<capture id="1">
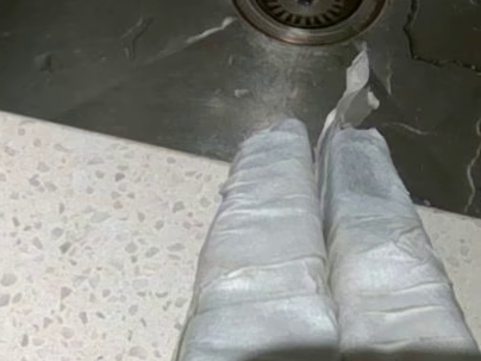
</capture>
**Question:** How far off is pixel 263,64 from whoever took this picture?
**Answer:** About 55.3 cm.

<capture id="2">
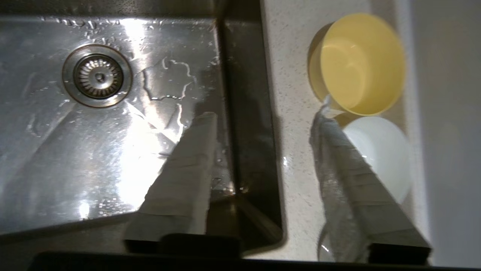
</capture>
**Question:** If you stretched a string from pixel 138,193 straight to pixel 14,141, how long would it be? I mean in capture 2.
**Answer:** About 22.8 cm, straight-line.

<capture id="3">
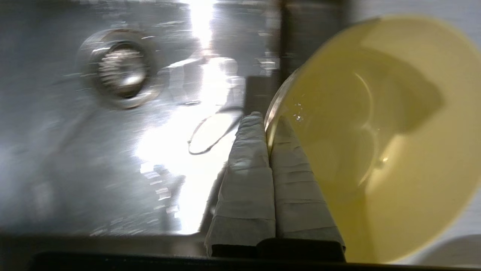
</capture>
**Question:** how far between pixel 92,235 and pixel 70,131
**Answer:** Approximately 16.9 cm.

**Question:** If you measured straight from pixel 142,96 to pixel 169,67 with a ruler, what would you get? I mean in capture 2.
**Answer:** I get 8.0 cm.

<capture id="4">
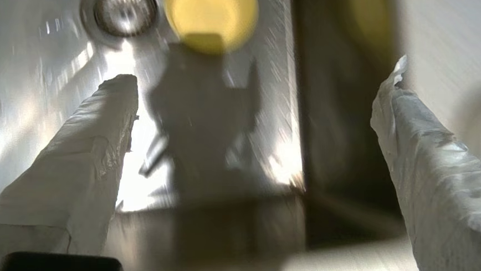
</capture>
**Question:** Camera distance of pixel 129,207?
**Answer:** Depth: 45.7 cm.

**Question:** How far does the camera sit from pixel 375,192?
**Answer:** 38.5 cm or so.

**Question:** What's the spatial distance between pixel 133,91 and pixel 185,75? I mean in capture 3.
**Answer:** roughly 8.3 cm

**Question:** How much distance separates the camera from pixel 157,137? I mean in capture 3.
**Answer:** Around 37.5 cm.

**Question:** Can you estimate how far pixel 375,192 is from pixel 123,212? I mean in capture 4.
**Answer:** ~30.2 cm

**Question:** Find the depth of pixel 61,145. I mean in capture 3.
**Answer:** I'd say 37.9 cm.

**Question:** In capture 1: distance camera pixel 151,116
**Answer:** It's about 52.9 cm away.

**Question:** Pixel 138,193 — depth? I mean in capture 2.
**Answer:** 45.0 cm, roughly.

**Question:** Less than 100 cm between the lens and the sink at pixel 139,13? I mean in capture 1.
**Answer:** yes

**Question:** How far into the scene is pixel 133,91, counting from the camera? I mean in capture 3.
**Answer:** Roughly 36.9 cm from the viewpoint.

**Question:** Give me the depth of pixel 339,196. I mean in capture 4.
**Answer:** Maybe 45.0 cm.

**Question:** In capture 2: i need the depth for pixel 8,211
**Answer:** I'd say 40.5 cm.

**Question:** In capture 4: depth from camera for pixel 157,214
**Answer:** 45.9 cm, roughly.

